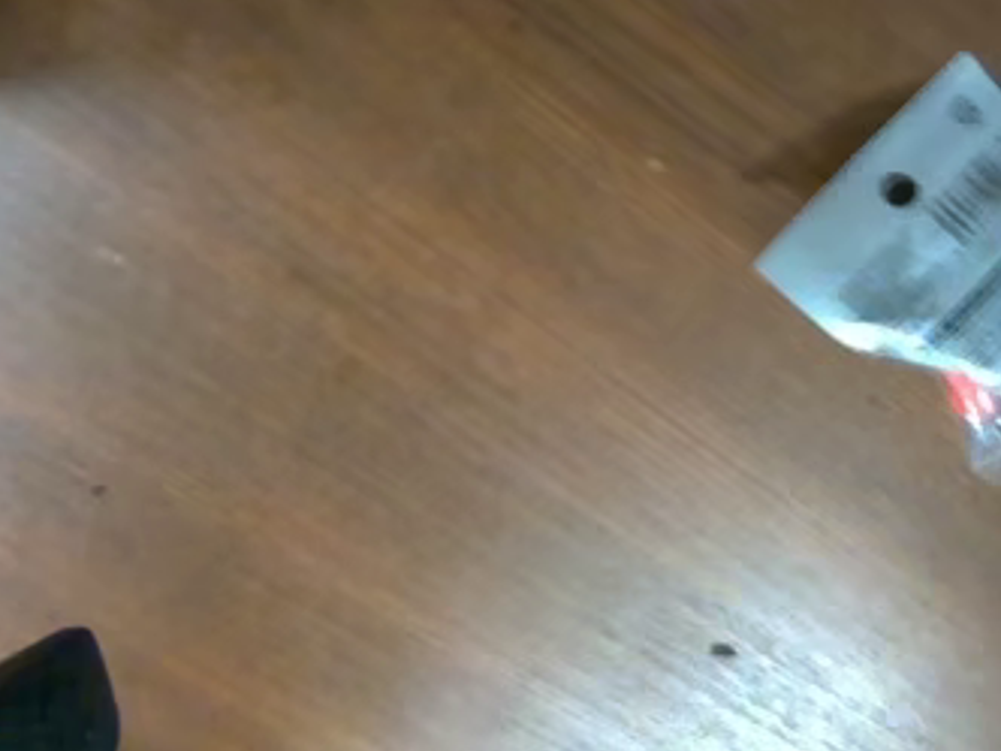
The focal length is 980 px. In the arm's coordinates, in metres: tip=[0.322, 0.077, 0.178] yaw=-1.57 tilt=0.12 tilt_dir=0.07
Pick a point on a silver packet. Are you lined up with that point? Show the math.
Silver packet: at (966, 288)
Spot straight below the gripper: (605, 226)
Offset right in the picture ≈ 0.092 m
Offset up in the picture ≈ -0.007 m
Picture right, in the arm's axes = (cos(yaw), sin(yaw)) = (cos(-1.57), sin(-1.57)) = (0.001, -1.000)
Picture up, in the arm's axes = (-sin(yaw), cos(yaw)) = (1.000, 0.001)
Move = offset right × picture right + offset up × picture up = 0.092 × (0.001, -1.000) + (-0.007) × (1.000, 0.001) = (-0.007, -0.092) m
New position = tip + move = (0.322, 0.077) + (-0.007, -0.092) = (0.315, -0.015) m
Distance to move = √((-0.007)² + (-0.092)²) = 0.092 m
Lined up (within 0.02 m)? 0.092 ≥ 0.02, so no
